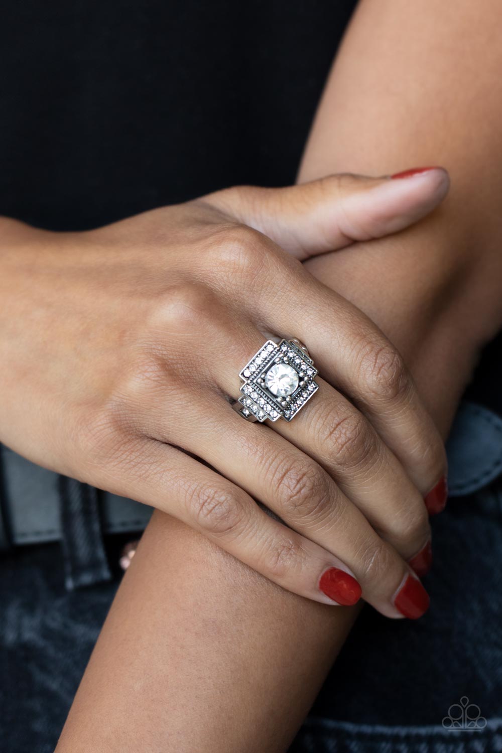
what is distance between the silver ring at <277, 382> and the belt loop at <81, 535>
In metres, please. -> 0.097
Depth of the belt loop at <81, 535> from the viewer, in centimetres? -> 28.6
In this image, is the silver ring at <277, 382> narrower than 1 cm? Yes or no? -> no
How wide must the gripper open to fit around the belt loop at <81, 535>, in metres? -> 0.012
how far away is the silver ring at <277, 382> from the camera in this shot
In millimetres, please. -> 227
